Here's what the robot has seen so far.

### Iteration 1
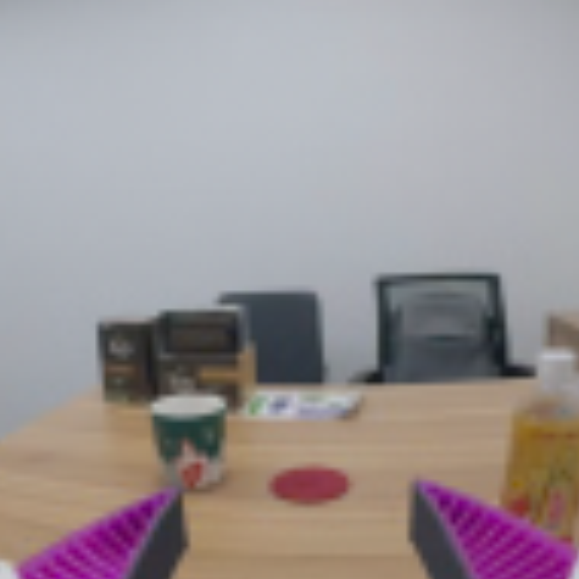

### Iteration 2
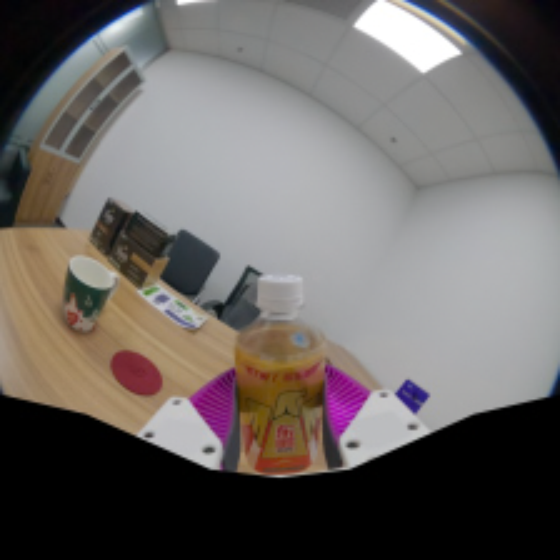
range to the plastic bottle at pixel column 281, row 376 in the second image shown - 0.1 meters
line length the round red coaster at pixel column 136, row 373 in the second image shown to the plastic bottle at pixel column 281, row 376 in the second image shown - 0.3 meters
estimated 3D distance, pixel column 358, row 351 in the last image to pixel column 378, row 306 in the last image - 0.4 meters
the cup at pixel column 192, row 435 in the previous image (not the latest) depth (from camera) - 0.6 meters
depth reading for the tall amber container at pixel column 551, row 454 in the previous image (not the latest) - 0.3 meters
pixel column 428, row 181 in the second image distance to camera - 1.7 meters
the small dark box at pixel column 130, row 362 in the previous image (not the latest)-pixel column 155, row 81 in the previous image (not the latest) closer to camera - the small dark box at pixel column 130, row 362 in the previous image (not the latest)
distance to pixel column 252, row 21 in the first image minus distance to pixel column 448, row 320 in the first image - 0.4 meters
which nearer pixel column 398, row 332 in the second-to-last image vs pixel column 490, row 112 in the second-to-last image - pixel column 398, row 332 in the second-to-last image
